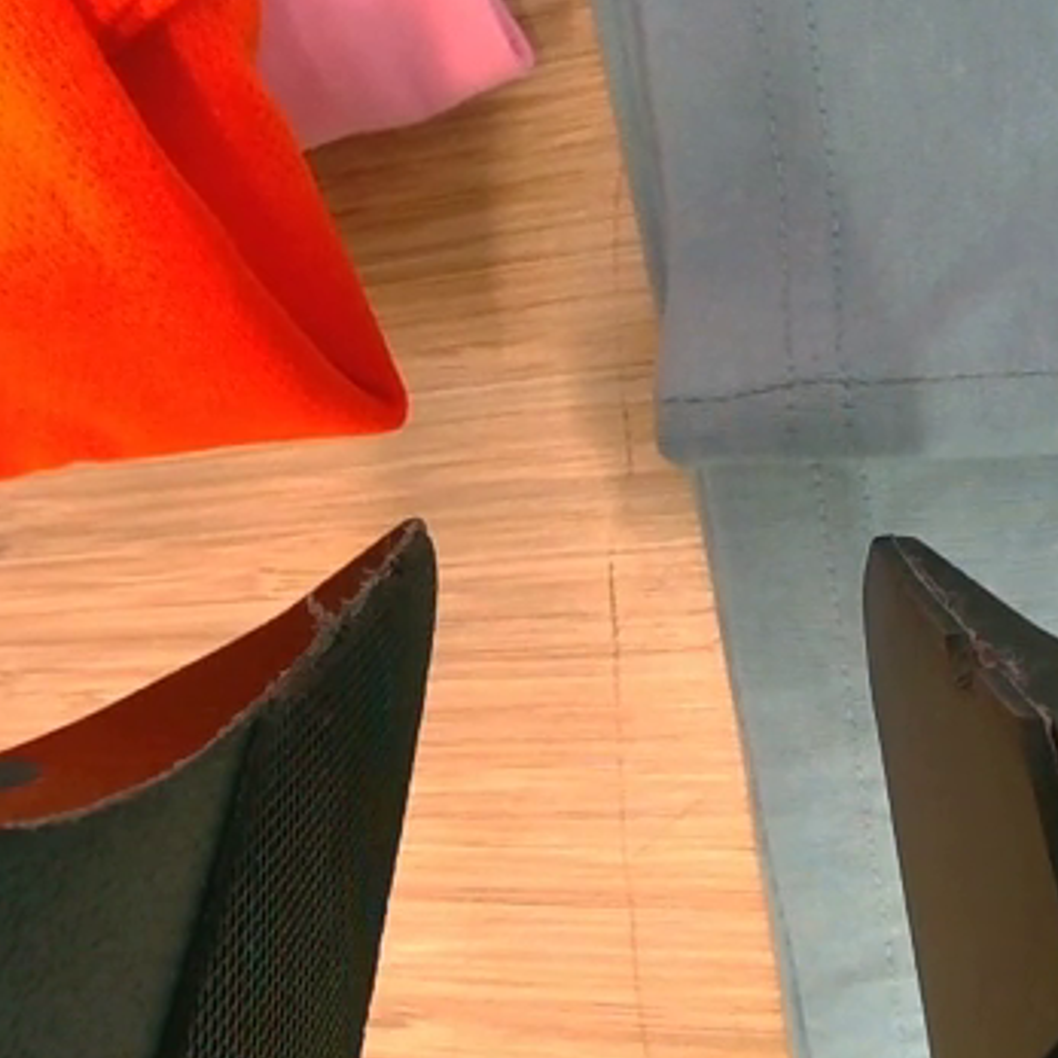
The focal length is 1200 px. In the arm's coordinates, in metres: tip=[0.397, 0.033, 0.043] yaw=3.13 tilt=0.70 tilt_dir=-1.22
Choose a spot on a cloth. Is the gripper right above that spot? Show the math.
Cloth: pixel (388, 25)
Spot straight below the gripper: (719, 493)
Gap right in the image ≈ -0.037 m
Gap up in the image ≈ 0.066 m
Image right, in the arm's axes = (cos(yaw), sin(yaw)) = (cos(3.13), sin(3.13)) = (-1.000, 0.012)
Image up, in the arm's axes = (-sin(yaw), cos(yaw)) = (-0.012, -1.000)
Move = gap right * image right + gap up * image up = -0.037 * (-1.000, 0.012) + 0.066 * (-0.012, -1.000) = (0.036, -0.066) m
Goal = tip + move = (0.397, 0.033) + (0.036, -0.066) = (0.433, -0.033) m
Length of the move = sqrt(0.036^2 + (-0.066)^2) = 0.075 m
Lined up (within 0.02 m)? 0.075 >= 0.02, so no
